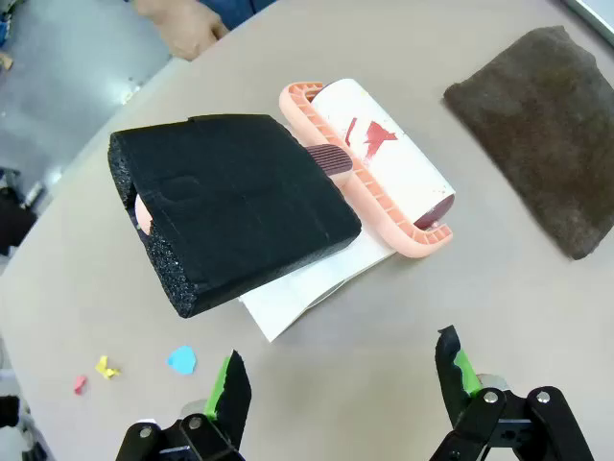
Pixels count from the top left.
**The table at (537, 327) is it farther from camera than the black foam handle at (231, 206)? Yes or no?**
Yes.

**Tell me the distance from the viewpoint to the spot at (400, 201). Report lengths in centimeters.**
About 18.5 cm.

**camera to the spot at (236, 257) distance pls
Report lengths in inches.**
I'd say 4.4 in.

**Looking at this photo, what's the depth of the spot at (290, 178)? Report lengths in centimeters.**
Roughly 14.4 cm from the viewpoint.

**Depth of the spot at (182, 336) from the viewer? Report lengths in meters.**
About 0.255 m from the camera.

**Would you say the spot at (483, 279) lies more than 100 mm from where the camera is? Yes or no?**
Yes.

